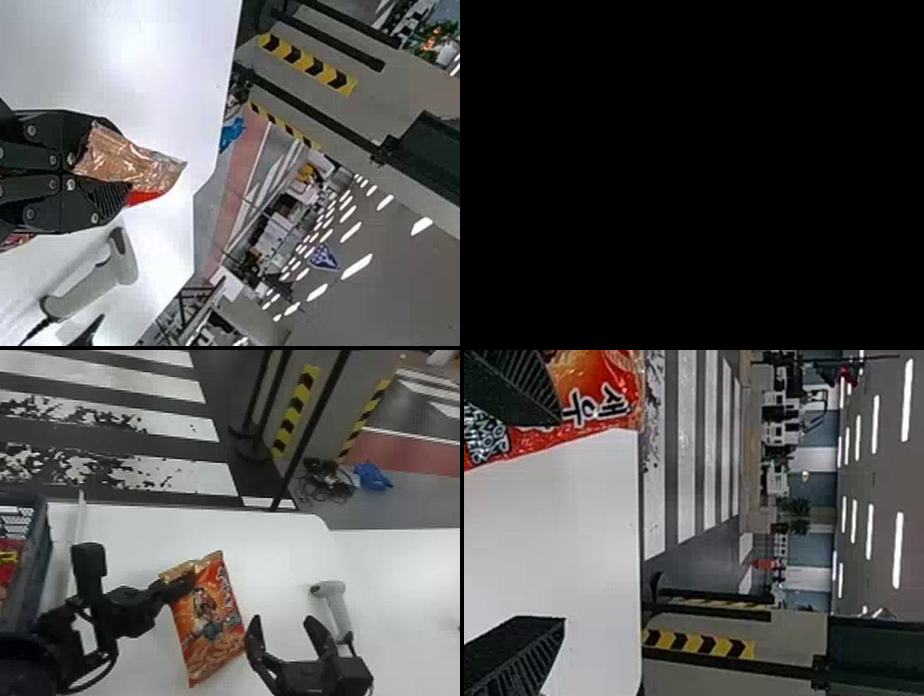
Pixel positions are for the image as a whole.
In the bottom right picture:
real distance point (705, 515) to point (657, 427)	1.61 m
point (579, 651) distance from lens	0.49 m
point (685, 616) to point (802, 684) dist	1.02 m
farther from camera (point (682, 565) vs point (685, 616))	Point (682, 565)
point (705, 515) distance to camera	4.12 m
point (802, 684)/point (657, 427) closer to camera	Point (802, 684)
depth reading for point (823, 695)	2.14 m
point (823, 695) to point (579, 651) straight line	2.07 m
